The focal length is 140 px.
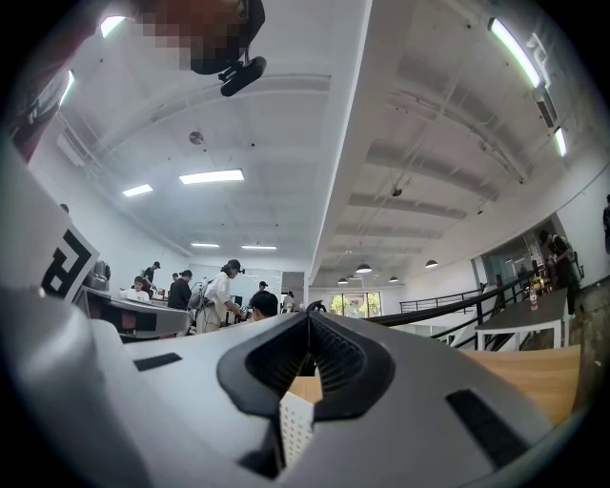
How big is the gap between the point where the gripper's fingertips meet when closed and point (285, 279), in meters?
5.809

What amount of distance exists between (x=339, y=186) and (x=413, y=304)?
723.2 centimetres

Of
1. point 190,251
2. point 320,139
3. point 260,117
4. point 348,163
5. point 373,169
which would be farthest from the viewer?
point 190,251

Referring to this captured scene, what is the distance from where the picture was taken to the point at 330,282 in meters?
6.620

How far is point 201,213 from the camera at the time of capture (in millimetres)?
4349

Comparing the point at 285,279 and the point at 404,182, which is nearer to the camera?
the point at 404,182

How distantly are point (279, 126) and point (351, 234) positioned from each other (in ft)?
13.476

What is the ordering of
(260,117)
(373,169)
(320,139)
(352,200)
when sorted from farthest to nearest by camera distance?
1. (352,200)
2. (373,169)
3. (320,139)
4. (260,117)

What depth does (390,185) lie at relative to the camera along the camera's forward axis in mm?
3191

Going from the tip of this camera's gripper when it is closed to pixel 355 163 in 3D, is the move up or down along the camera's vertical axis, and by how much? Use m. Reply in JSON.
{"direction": "up", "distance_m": 0.703}

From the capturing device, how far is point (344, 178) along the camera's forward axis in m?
1.219

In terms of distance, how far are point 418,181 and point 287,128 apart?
3387mm

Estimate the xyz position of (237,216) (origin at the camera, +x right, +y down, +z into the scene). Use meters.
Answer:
(-2.353, -0.878, 4.576)

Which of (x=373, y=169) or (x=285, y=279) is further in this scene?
(x=285, y=279)

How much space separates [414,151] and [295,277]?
17.965 feet

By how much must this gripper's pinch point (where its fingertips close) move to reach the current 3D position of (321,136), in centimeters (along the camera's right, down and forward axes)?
(25.8, -188.6, 205.2)

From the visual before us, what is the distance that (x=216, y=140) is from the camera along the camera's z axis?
2137 millimetres

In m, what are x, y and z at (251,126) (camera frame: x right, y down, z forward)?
(-0.960, -2.000, 1.985)

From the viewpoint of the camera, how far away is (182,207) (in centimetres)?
393.9

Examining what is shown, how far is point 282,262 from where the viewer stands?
5841mm

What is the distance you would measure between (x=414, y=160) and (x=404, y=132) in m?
0.764

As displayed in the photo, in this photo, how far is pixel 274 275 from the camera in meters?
5.608

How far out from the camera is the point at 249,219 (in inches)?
187.31

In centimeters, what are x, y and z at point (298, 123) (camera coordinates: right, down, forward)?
(-13.9, -199.0, 199.8)

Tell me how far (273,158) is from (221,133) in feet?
3.619

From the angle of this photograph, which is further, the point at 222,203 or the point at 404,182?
the point at 222,203

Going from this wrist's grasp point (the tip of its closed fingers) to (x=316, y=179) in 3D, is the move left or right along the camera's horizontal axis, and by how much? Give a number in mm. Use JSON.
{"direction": "right", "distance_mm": 231}
